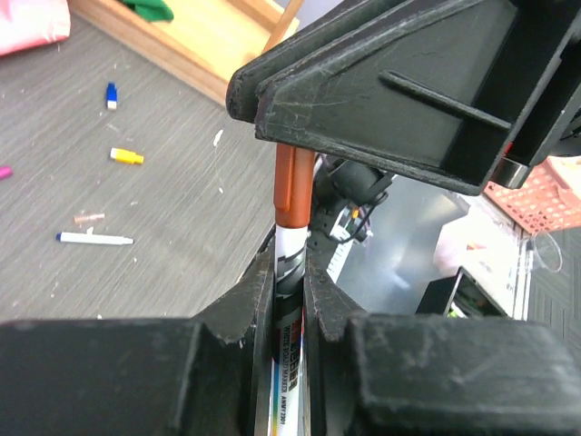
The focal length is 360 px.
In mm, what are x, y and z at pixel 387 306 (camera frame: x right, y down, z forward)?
(166, 150, 614)

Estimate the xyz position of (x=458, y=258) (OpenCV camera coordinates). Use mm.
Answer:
(304, 70, 642)

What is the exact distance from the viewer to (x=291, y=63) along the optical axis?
10.4 centimetres

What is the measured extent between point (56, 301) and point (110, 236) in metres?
0.093

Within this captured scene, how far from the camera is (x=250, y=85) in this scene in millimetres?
101

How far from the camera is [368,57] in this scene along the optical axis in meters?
0.092

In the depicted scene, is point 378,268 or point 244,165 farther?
point 378,268

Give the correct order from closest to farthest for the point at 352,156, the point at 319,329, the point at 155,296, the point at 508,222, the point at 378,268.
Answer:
the point at 319,329 < the point at 352,156 < the point at 155,296 < the point at 378,268 < the point at 508,222

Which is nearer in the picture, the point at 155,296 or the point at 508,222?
the point at 155,296

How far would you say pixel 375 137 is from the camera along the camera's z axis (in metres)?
0.104

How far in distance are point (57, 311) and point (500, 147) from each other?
44.9 centimetres

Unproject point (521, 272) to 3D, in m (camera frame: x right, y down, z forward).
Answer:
(0.548, 0.126, 0.838)

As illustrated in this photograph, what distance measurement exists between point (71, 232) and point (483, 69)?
1.496 ft

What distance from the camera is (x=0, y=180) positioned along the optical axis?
1.339 ft

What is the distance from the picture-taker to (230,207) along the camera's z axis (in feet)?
1.763

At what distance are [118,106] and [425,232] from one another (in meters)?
0.597

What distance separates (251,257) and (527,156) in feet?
1.429

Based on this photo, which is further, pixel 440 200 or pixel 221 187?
pixel 440 200

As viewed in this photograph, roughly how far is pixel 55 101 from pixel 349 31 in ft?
1.629

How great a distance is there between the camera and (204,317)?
0.267 ft

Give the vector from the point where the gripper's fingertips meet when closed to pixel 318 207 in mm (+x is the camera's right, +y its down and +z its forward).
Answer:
(47, -38, 444)

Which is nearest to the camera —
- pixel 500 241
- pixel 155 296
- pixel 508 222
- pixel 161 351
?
pixel 161 351

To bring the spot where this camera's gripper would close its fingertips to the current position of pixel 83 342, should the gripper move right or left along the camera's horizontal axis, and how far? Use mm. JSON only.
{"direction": "left", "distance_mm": 17}

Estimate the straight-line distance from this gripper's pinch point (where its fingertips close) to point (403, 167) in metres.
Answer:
0.063

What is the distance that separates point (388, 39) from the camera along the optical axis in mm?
92

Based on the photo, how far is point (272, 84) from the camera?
89mm

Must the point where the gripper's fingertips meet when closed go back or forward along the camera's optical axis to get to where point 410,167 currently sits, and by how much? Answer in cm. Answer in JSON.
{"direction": "back", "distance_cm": 3.6}
